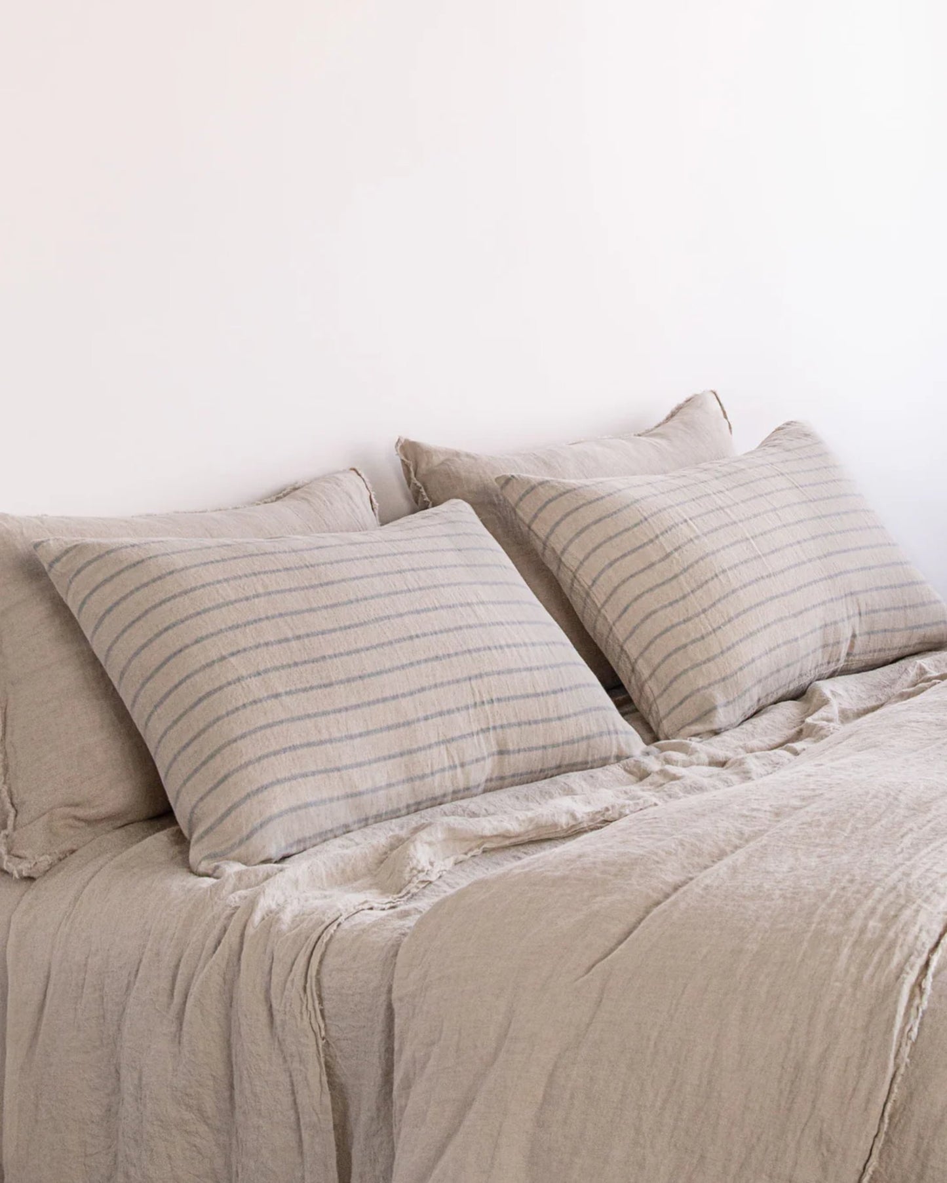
Measured end to end, the beige pillow at pixel column 335, row 676 is approximately 64 cm.
In camera coordinates, the beige pillow at pixel column 335, row 676 has a depth of 246 cm.
